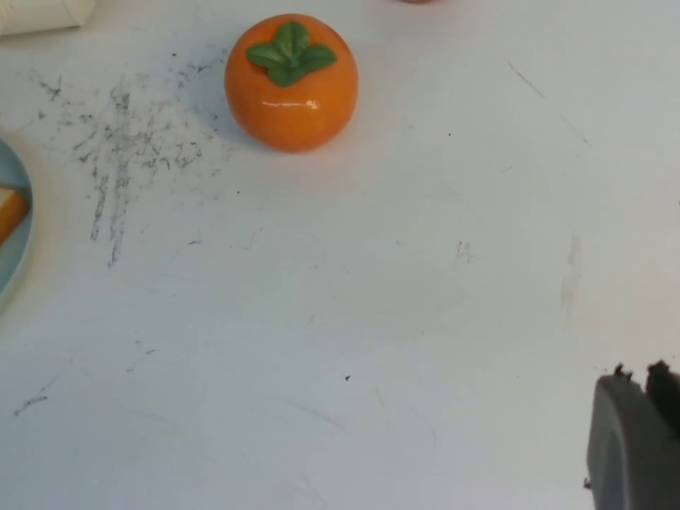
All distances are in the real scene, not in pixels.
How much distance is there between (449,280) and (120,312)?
0.19 m

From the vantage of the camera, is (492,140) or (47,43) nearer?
(492,140)

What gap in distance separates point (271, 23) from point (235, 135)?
7.8 centimetres

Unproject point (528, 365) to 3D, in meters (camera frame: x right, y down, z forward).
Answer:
(0.106, 0.062, 0.353)

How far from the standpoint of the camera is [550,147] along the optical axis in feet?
1.42

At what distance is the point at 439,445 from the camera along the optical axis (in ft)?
1.09

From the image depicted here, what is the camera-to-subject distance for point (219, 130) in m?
0.45

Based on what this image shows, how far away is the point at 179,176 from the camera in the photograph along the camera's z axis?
42.9cm

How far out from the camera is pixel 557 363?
13.93 inches

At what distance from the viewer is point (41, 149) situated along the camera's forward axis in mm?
443

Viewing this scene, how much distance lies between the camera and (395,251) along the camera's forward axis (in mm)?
395

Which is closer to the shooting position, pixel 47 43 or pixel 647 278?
pixel 647 278

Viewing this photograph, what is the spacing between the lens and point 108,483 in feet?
1.08

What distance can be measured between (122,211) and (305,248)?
0.387 ft

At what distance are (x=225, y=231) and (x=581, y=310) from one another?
0.22m

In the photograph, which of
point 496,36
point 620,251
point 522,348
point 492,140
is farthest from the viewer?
point 496,36

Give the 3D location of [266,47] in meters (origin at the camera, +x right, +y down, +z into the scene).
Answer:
(-0.045, -0.128, 0.404)

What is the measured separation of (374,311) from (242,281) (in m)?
0.08

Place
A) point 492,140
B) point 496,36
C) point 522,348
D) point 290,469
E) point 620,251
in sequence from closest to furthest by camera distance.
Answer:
point 290,469 → point 522,348 → point 620,251 → point 492,140 → point 496,36

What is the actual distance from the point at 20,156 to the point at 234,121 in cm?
13.9

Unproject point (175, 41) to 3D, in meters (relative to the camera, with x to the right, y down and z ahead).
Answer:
(-0.122, -0.159, 0.496)

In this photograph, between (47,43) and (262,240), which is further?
(47,43)

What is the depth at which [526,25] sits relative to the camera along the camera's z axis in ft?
1.64
